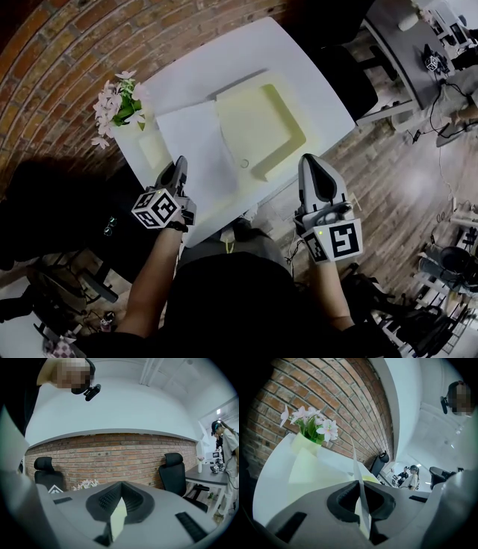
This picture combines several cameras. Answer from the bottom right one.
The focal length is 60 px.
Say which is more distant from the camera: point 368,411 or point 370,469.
Point 370,469 sits farther back.

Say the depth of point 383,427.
Its depth is about 623 mm.

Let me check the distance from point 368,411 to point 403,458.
Close to 2782 mm.

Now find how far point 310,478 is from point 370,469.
About 809 mm, straight-line.

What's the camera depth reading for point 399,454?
1939 mm, roughly.

